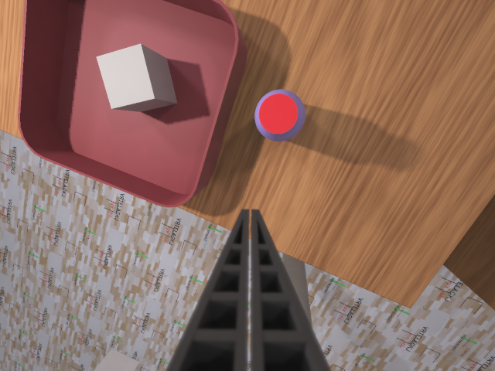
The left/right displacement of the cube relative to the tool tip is 12.1 cm left.
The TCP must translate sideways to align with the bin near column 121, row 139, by 18.0 cm left.
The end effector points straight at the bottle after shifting 2.3 cm right and 3.5 cm up.
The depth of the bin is 33.1 cm.
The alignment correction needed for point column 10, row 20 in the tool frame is 32.5 cm left and 12.9 cm up.
